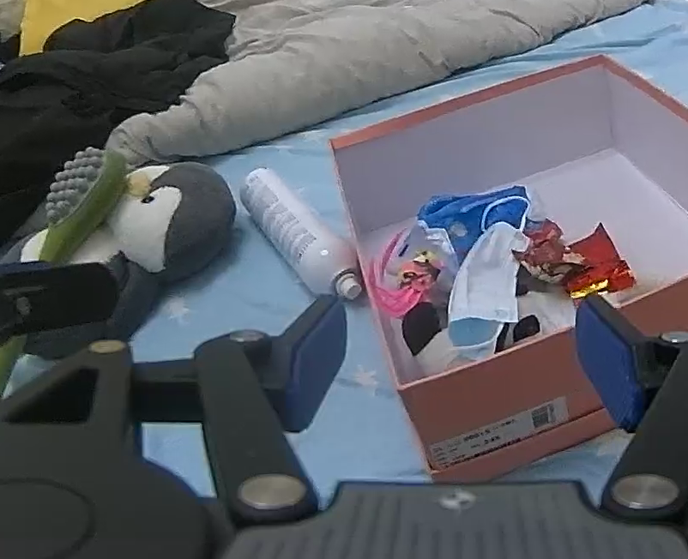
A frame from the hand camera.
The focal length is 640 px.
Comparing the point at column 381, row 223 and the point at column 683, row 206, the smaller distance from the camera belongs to the point at column 683, row 206.
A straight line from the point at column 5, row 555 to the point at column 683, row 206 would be 604 mm long.
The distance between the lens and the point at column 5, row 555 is 51 mm.
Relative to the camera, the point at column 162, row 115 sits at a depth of 843 mm.
